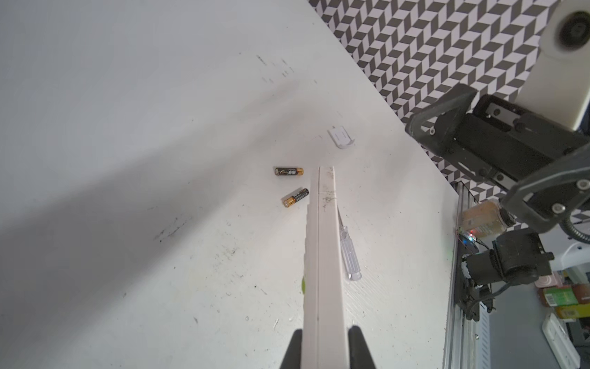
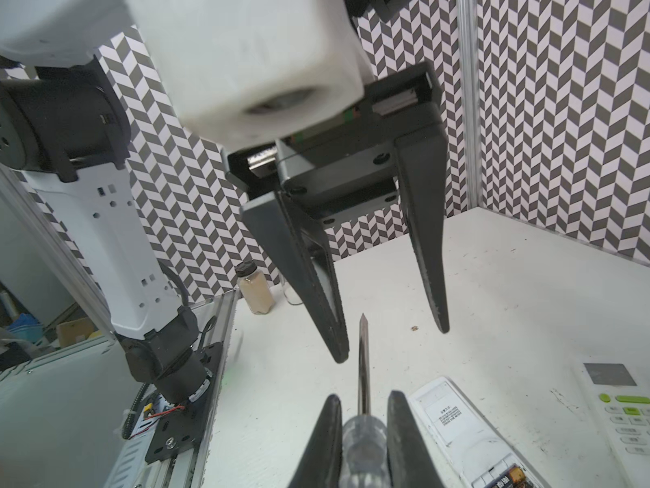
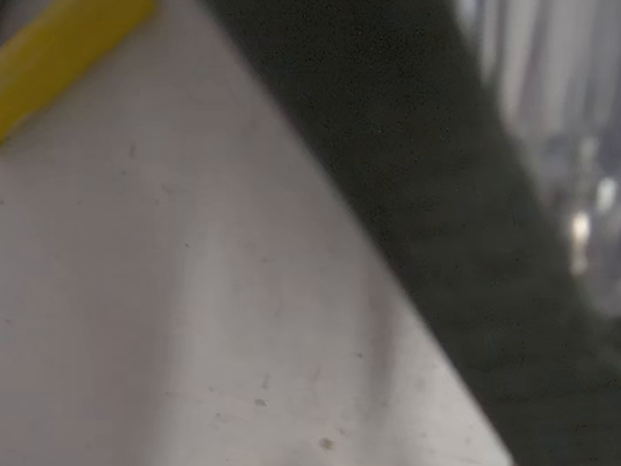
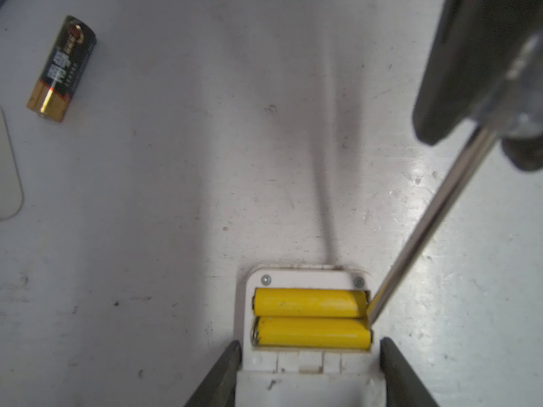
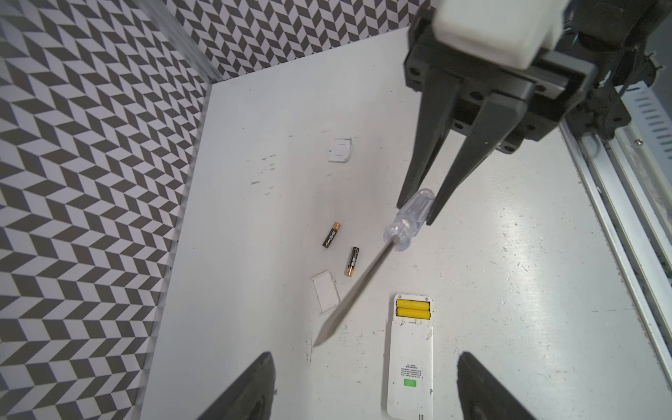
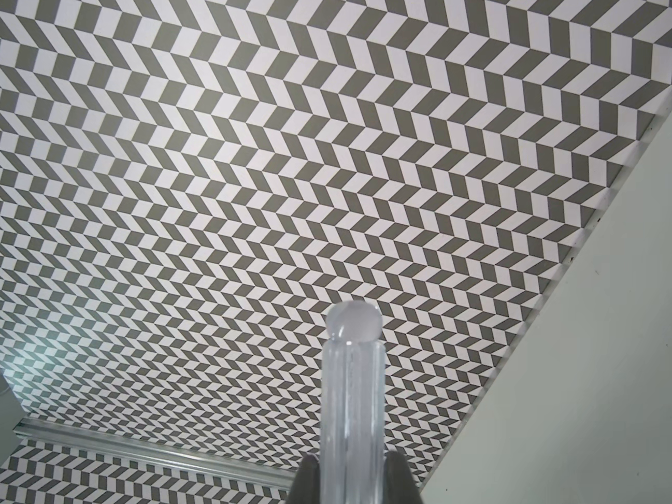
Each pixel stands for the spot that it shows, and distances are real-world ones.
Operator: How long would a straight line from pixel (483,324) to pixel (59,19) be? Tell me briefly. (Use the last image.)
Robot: Just about 59.3cm.
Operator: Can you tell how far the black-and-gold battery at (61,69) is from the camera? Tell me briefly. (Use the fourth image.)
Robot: 11.9cm or so.
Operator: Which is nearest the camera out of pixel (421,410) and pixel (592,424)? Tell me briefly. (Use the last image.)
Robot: Looks like pixel (592,424).
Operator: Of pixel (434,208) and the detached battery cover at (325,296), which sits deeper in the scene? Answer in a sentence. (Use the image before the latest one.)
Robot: The detached battery cover at (325,296) is further.
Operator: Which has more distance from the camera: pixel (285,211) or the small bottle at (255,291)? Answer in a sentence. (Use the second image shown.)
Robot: The small bottle at (255,291) lies farther out.
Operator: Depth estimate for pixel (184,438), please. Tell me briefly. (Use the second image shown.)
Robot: Somewhere near 38.3cm.
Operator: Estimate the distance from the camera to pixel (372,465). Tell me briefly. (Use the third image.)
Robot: Estimated at 9.6cm.
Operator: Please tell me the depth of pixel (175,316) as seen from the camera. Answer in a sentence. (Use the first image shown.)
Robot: I'd estimate 20.8cm.
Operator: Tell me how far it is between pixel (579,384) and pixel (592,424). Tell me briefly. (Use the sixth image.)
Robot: Approximately 3.9cm.
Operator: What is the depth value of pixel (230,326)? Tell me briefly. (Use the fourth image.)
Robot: Maybe 9.7cm.
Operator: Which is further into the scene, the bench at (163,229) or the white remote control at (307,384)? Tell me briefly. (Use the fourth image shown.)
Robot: The bench, I'd say.
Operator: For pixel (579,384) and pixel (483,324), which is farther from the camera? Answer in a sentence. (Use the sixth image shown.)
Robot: Pixel (483,324) is more distant.
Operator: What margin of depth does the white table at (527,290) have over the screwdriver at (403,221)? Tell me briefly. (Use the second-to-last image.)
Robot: Something like 15.8cm.
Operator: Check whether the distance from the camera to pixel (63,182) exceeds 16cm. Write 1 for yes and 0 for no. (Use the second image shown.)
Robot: 1
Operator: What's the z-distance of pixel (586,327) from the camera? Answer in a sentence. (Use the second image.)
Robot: It's about 32.2cm away.
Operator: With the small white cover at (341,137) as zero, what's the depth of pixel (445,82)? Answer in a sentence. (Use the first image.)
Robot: Depth difference is 13.9cm.
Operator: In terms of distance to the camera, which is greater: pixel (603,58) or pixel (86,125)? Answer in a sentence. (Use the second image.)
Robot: Pixel (603,58) lies farther out.
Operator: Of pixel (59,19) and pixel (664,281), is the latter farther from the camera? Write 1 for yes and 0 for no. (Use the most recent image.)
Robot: 0
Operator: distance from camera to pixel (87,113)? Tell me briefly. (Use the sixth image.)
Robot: Approximately 40.9cm.
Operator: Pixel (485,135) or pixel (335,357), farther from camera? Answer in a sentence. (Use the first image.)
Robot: That's pixel (485,135).
